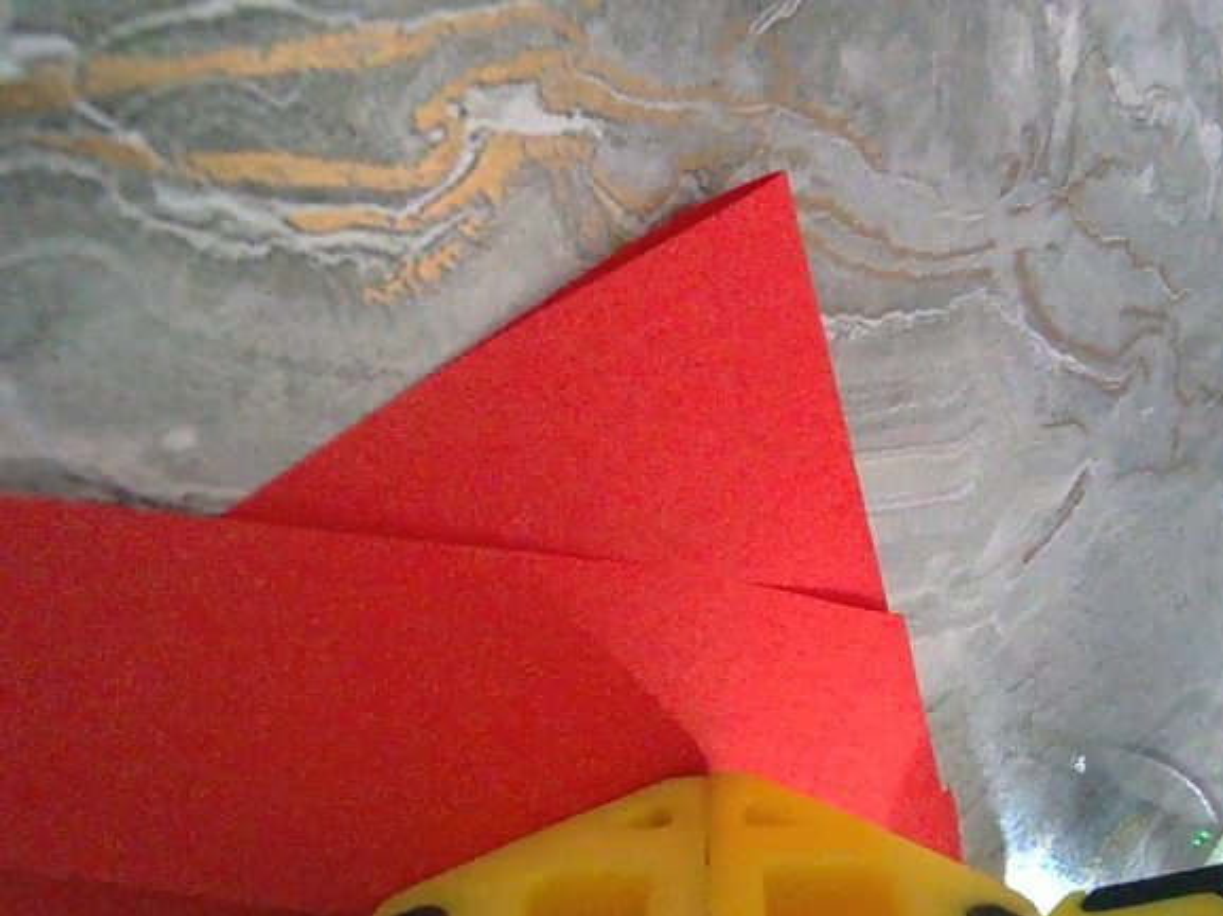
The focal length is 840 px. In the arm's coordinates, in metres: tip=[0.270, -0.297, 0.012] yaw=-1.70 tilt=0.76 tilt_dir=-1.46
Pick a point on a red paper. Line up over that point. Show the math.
Red paper: pixel (651, 418)
Spot straight below the gripper: (694, 818)
Error right in the image ≈ -0.009 m
Error up in the image ≈ 0.047 m
Image right, in the arm's axes = (cos(yaw), sin(yaw)) = (cos(-1.70), sin(-1.70)) = (-0.129, -0.992)
Image up, in the arm's axes = (-sin(yaw), cos(yaw)) = (0.992, -0.129)
Move = error right · image right + error up · image up = -0.009 · (-0.129, -0.992) + 0.047 · (0.992, -0.129) = (0.048, 0.003) m
Target = tip + move = (0.270, -0.297) + (0.048, 0.003) = (0.318, -0.294) m
Distance to move = √(0.048² + 0.003²) = 0.048 m
Already lined up (within 0.02 m)? 0.048 ≥ 0.02, so no
